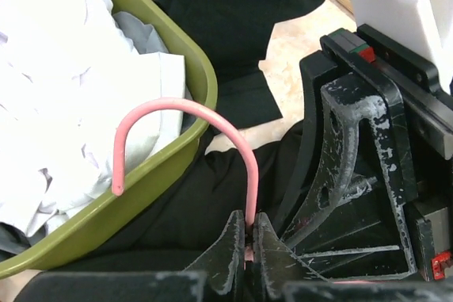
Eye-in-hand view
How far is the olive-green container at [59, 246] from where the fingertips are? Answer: About 17.0 centimeters.
